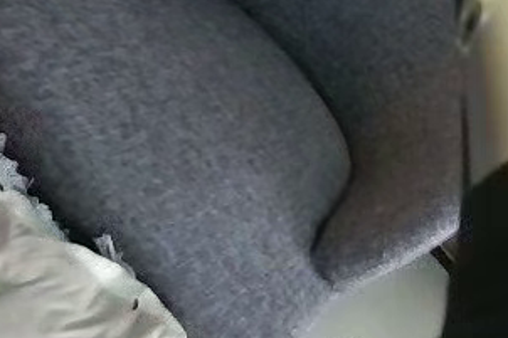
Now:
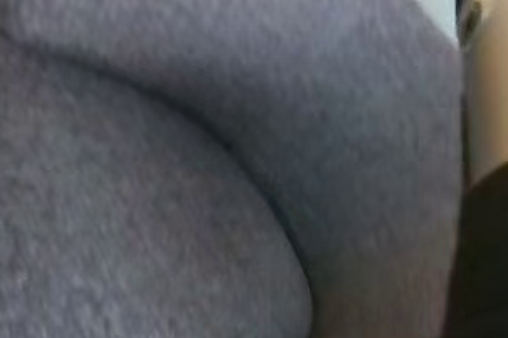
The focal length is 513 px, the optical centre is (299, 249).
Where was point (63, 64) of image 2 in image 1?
out of view
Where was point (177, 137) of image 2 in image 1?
[209, 7]
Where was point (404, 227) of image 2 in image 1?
[422, 61]
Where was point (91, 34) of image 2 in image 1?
out of view
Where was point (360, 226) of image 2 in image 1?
[382, 67]
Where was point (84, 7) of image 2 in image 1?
out of view
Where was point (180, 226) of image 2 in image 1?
[234, 86]
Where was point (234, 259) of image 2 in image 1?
[281, 111]
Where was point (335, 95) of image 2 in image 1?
out of view
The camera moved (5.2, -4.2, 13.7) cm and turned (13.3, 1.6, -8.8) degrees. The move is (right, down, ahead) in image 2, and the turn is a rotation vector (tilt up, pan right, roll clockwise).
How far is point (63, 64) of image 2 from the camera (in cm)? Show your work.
Same point in image 1: out of view, so can't triangulate
Depth by eye ≈ 60.2 cm
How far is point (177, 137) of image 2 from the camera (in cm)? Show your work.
Same point in image 1: (209, 7)
Lens distortion: small
Corrected for the turn = (209, 7) rotated by (-13.3, -1.6, 8.8) degrees = (228, 128)
Shift in x = 228 - 177 = 51 px
Pixels from centre = 228 - 299 = -71 px
Depth = (focal length * move right - pixels from centre * move ahead) / shift = (513 * 5.2 - (-71) * 13.7) / 51 = (2667.6 - (-972.7)) / 51 = 3640.3 / 51 = 71.4 cm
